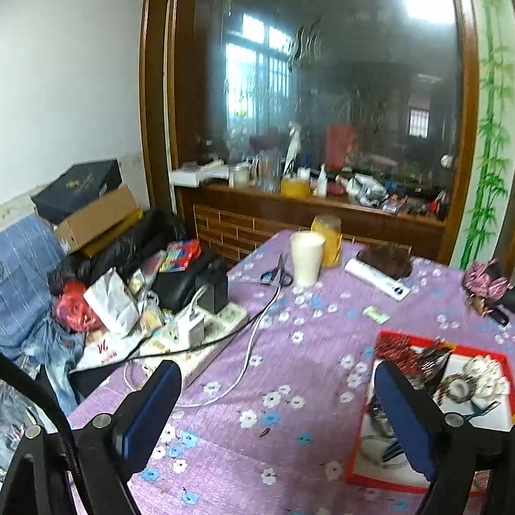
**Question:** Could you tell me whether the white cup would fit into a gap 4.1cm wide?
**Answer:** no

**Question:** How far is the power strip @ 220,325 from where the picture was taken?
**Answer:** 44.9cm

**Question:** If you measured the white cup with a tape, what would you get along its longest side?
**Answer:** 12.2cm

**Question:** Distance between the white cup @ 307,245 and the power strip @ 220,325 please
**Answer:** 23.4cm

